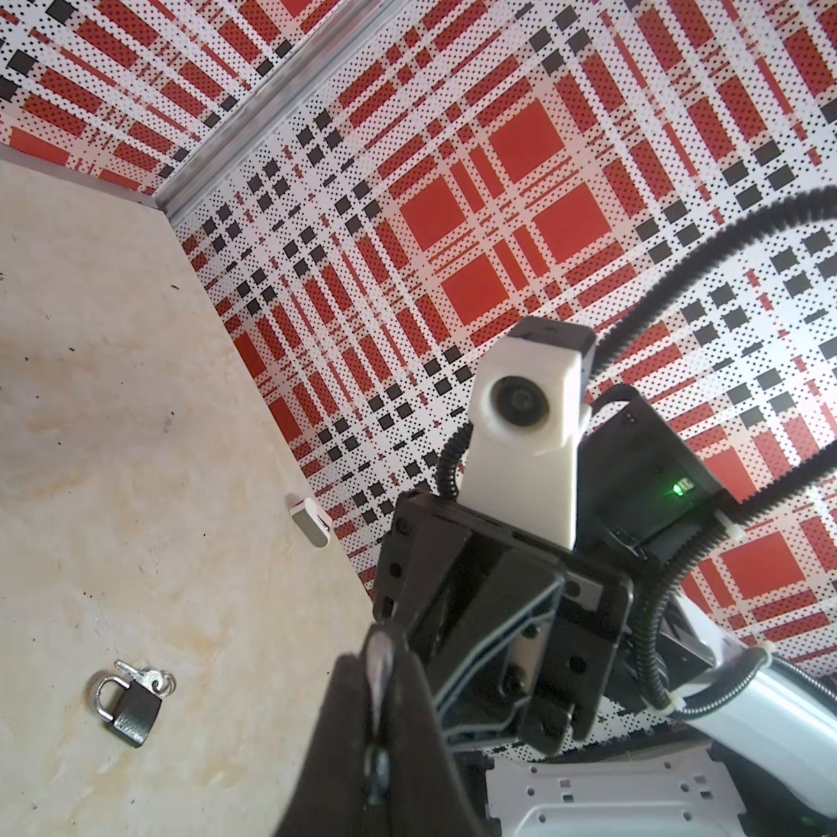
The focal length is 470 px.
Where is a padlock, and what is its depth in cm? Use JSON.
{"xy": [149, 684], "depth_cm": 36.4}
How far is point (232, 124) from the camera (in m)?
0.683
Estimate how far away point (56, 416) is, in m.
0.405
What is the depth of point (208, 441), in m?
0.553
